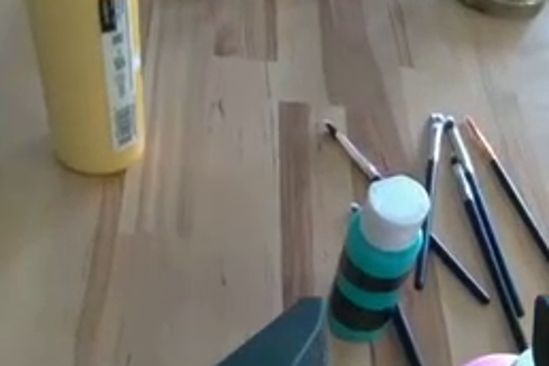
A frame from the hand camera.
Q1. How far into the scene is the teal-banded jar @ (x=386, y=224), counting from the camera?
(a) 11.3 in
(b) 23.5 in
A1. a

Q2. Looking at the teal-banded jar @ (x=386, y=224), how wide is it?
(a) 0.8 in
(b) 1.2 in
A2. b

